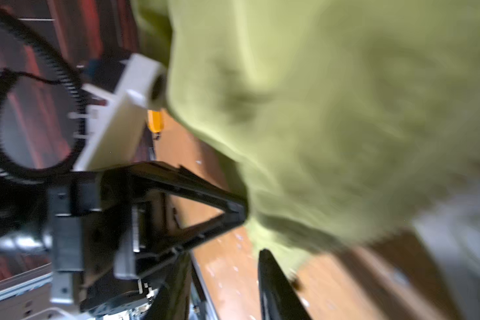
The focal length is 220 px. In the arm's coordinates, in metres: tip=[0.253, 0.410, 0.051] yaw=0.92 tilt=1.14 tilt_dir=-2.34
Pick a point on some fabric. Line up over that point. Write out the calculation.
Fabric: pixel (345, 58)
Going straight down, the gripper lands at: (281, 235)
Offset right in the picture ≈ 0.026 m
Offset up in the picture ≈ 0.078 m
Picture right, in the arm's axes = (cos(yaw), sin(yaw)) = (cos(0.92), sin(0.92)) = (0.606, 0.796)
Picture up, in the arm's axes = (-sin(yaw), cos(yaw)) = (-0.796, 0.606)
Move = offset right × picture right + offset up × picture up = 0.026 × (0.606, 0.796) + 0.078 × (-0.796, 0.606) = (-0.046, 0.068) m
New position = tip + move = (0.253, 0.410) + (-0.046, 0.068) = (0.207, 0.478) m
Length of the move = √((-0.046)² + 0.068²) = 0.082 m
Lined up before moving (within 0.02 m)? 0.082 ≥ 0.02, so no
